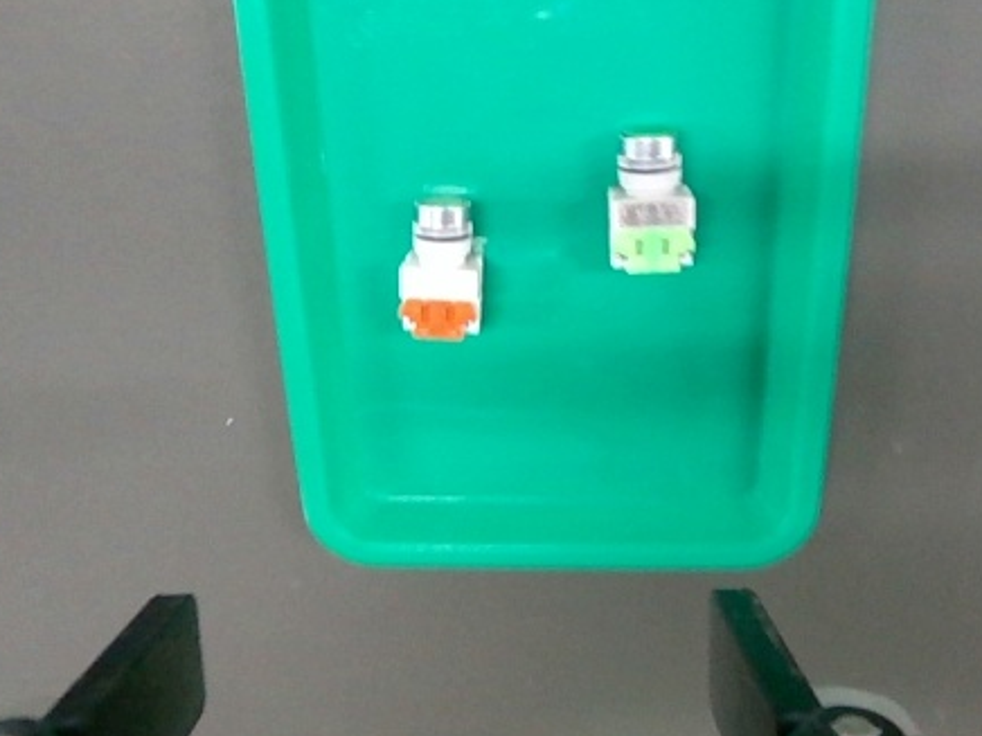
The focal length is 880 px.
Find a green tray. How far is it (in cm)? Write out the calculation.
Pixel: (458, 30)
Endpoints: (262, 211), (850, 211)
Apparent span = 850 − 262 = 588 px
Real span ≈ 26.2 cm
Depth = focal length × real span / apparent span = 880 × 26.2 / 588 = 39.2 cm
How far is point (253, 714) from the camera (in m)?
0.543
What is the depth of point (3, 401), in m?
0.473
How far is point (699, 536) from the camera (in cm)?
45.5
